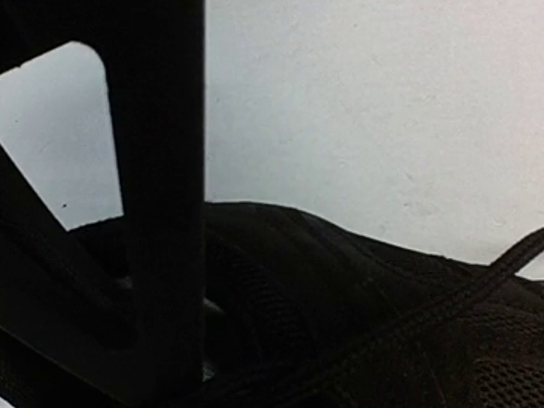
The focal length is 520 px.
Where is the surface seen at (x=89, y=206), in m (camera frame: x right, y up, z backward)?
(-0.099, -0.001, -0.267)

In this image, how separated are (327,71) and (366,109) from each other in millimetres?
26

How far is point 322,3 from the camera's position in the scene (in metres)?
0.218

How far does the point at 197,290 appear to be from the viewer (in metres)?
0.070

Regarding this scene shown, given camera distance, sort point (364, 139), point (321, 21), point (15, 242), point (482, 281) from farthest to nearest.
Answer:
point (321, 21) > point (364, 139) > point (482, 281) > point (15, 242)

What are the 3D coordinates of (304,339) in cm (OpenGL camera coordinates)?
(0.6, -2.4, -9.0)

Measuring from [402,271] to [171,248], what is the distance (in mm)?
60

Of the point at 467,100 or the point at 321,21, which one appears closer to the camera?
the point at 467,100

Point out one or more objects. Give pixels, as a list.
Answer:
- thin black laces (429, 306)

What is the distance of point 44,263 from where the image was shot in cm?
7.9

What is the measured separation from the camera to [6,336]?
11.0 centimetres

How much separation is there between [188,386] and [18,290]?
0.033 m

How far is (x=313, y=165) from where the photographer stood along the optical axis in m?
0.204

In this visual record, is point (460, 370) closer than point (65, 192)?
Yes

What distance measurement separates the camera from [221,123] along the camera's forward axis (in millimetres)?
233

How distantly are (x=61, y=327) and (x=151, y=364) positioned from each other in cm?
1.6

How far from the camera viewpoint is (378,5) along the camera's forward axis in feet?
0.666

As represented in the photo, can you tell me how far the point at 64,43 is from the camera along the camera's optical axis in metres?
0.042
